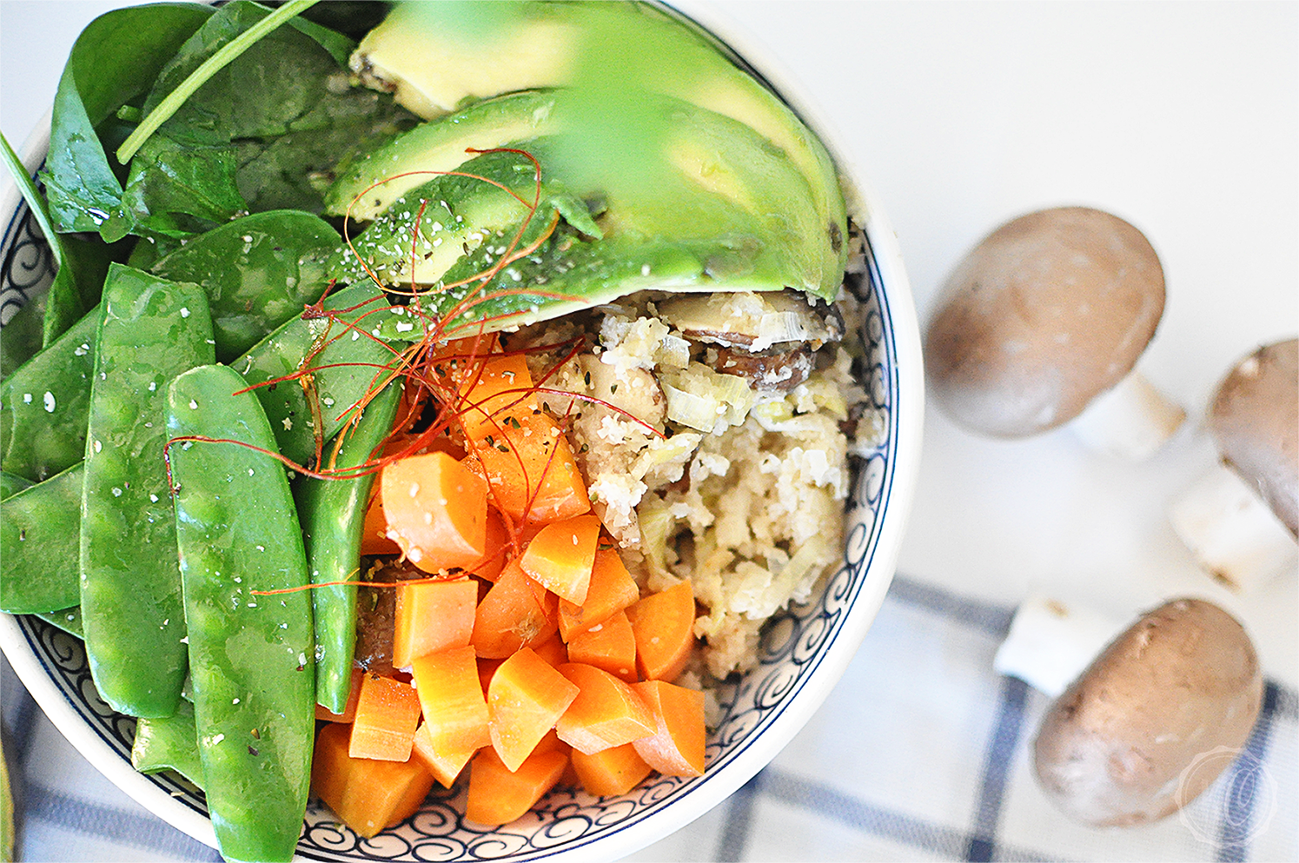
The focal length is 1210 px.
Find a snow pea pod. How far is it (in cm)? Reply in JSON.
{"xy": [135, 490], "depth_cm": 20.4}
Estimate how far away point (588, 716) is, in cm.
20.7
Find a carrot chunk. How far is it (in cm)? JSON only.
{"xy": [525, 705], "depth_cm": 20.4}
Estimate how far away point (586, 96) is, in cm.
19.9
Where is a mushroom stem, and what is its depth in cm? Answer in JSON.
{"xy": [1054, 642], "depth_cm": 24.3}
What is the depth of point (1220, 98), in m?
0.259
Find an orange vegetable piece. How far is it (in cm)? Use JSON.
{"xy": [365, 784], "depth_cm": 21.0}
